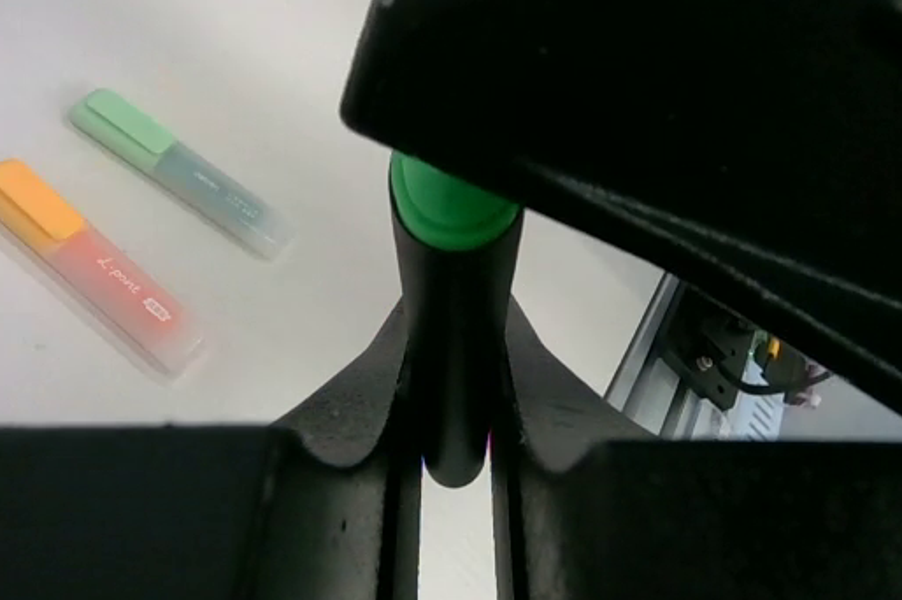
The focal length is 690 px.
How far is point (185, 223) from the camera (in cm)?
33.1
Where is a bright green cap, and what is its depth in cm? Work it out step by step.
Position in the image: (104, 113)
Endpoints: (82, 100), (161, 155)
Span in pixels = √((161 − 82)² + (155 − 100)²) = 96 px
Physical span ≈ 4.4 cm
Distance from the camera = focal length × physical span ÷ span in pixels = 690 × 4.4 ÷ 96 = 31.6 cm
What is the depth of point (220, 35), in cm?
40.2
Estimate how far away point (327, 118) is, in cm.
41.6
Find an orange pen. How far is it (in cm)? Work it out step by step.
Position in the image: (21, 200)
Endpoints: (69, 283), (108, 240)
Span in pixels = √((108 − 69)² + (283 − 240)²) = 58 px
Physical span ≈ 2.3 cm
Distance from the camera = focal length × physical span ÷ span in pixels = 690 × 2.3 ÷ 58 = 27.4 cm
